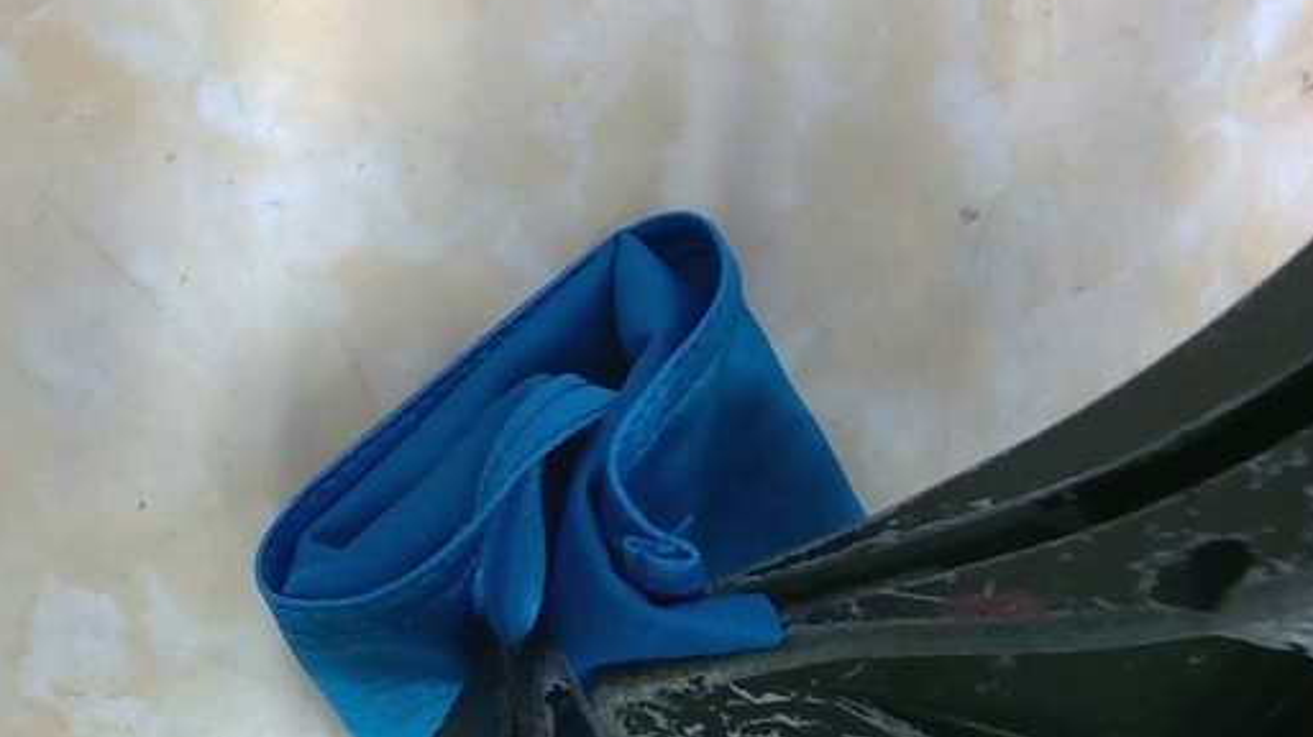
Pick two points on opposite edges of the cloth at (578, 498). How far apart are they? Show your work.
True span ~ 8.9 cm
Opposite edges: (289, 647), (793, 389)
Span in the image = sqrt((793 - 289)**2 + (647 - 389)**2) = 566 px
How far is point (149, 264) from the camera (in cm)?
15.2
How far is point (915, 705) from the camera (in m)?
0.14
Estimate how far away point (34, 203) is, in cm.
14.5
